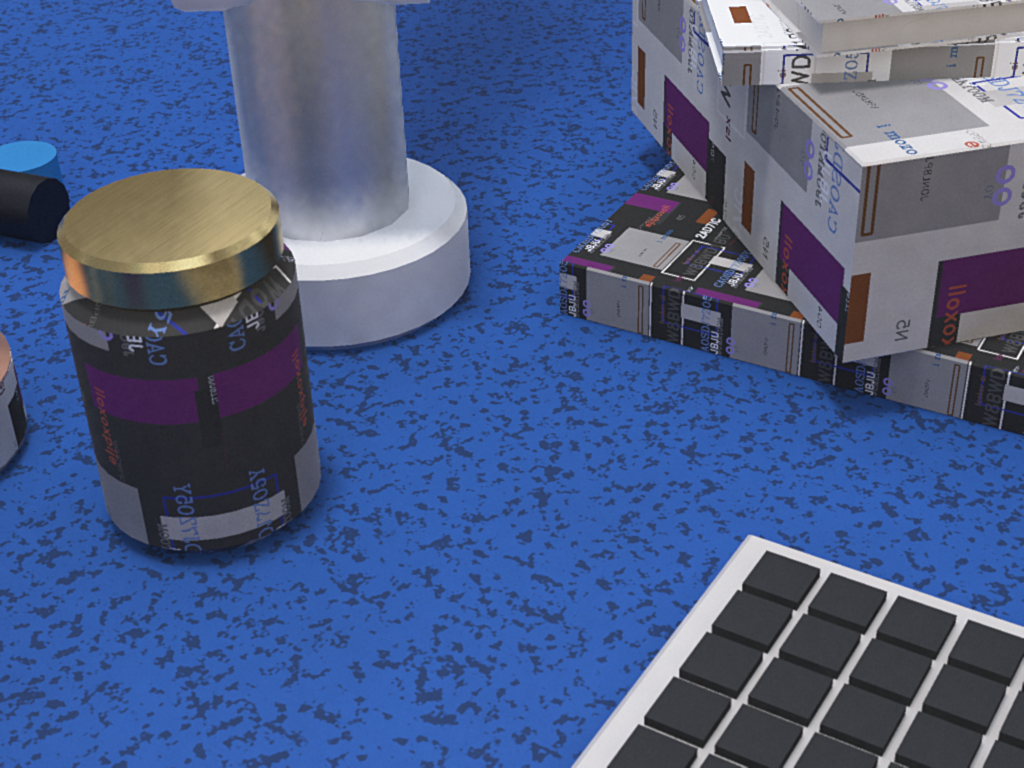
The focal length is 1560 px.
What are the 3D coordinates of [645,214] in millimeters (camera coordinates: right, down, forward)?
(51, -64, 591)

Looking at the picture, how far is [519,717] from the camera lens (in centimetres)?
40.5

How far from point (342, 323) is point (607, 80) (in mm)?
267

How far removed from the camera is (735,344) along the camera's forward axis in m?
0.542

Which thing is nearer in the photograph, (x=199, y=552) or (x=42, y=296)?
(x=199, y=552)

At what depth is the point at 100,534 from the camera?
1.558ft

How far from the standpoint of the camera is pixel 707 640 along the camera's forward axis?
40.3cm

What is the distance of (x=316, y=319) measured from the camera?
54.8cm

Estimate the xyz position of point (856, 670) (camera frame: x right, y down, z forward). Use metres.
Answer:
(0.087, 0.072, 0.392)

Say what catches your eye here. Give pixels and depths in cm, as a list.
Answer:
- jar (190, 357): 42.1 cm

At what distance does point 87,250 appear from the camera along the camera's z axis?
0.417 meters

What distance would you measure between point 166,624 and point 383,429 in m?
0.108

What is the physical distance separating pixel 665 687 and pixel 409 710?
6.9cm

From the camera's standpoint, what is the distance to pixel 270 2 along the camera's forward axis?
1.665 feet

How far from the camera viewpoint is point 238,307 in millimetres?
424

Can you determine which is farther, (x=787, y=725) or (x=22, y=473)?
(x=22, y=473)

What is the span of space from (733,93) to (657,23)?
0.081 m
